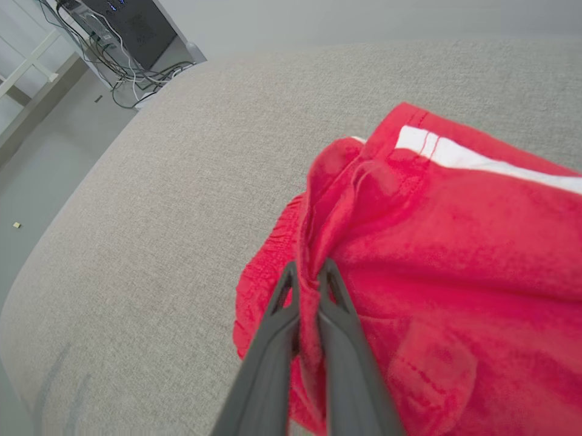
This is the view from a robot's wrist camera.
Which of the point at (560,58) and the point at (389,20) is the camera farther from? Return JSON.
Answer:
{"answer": "point at (389,20)"}
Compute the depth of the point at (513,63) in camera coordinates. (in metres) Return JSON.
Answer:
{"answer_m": 0.22}
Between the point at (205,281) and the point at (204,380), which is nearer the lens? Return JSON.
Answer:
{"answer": "point at (204,380)"}
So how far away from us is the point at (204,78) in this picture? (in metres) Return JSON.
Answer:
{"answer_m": 0.44}
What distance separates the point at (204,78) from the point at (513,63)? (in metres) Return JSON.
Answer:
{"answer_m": 0.38}
